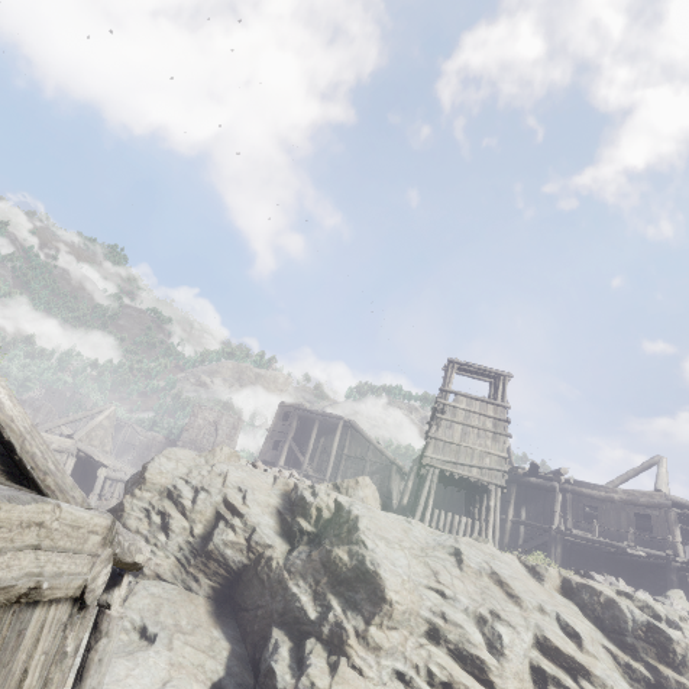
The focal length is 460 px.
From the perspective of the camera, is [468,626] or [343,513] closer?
[468,626]

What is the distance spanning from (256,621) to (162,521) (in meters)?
4.26

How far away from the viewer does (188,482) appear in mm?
15685

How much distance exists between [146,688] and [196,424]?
46.2 m

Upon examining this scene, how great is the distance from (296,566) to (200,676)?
3161 mm

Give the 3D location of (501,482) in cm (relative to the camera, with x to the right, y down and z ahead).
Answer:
(696, 613, 2156)

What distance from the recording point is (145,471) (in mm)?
15589

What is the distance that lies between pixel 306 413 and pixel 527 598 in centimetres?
3177

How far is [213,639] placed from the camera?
41.2 feet

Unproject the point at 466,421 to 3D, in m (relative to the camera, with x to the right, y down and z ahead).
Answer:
(5.80, 3.66, 22.81)

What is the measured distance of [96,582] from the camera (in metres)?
5.36

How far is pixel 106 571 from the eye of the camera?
557cm

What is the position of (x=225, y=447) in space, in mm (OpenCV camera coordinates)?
(-4535, 3866, 17617)

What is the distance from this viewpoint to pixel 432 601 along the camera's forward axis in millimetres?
12224

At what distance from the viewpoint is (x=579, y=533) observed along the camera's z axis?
24.3 metres

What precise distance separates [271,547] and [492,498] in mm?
11441

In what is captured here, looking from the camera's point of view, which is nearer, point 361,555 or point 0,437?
point 0,437

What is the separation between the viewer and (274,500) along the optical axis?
15420 mm

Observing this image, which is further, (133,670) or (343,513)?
(343,513)

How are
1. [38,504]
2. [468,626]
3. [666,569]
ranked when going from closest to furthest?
[38,504] → [468,626] → [666,569]

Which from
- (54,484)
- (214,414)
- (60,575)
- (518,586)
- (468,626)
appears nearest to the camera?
(60,575)

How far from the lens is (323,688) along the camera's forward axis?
399 inches

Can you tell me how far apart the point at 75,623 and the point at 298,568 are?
26.8 feet
